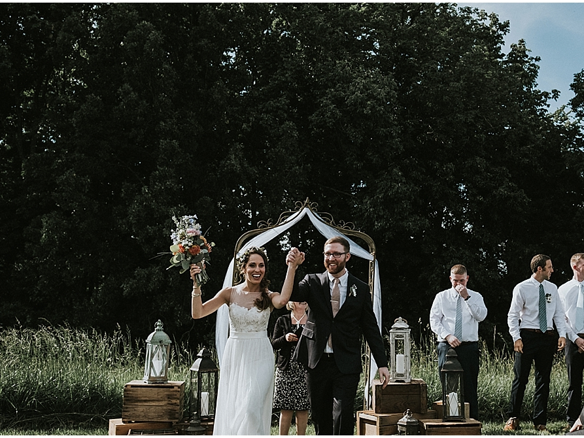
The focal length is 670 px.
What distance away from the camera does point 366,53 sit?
54.5 feet

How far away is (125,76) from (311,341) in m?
11.1

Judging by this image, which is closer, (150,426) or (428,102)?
(150,426)

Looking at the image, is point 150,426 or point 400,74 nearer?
point 150,426

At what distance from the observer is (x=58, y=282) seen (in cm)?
1427

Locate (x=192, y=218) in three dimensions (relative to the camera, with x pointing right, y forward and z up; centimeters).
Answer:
(-81, 546, 1)

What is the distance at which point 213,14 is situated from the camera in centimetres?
1542

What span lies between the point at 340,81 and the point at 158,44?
4172mm

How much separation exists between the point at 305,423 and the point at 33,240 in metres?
10.3

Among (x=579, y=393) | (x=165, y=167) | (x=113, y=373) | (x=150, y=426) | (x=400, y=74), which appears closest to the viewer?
(x=150, y=426)

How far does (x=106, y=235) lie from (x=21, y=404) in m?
7.35

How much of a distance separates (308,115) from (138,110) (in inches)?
165

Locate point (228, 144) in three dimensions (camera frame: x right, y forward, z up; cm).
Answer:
(-151, 1585, 176)

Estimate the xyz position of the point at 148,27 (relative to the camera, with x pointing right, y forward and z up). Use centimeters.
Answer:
(-311, 1446, 416)

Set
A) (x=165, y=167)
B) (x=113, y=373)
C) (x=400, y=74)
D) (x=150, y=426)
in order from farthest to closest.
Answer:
(x=400, y=74), (x=165, y=167), (x=113, y=373), (x=150, y=426)

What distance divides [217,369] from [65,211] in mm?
9852

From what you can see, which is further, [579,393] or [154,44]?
[154,44]

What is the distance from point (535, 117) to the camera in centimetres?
1662

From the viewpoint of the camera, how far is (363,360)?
28.8 feet

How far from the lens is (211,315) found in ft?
48.0

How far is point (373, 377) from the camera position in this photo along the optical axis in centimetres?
671

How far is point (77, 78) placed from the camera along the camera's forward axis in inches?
594

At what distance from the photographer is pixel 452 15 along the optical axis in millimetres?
17588
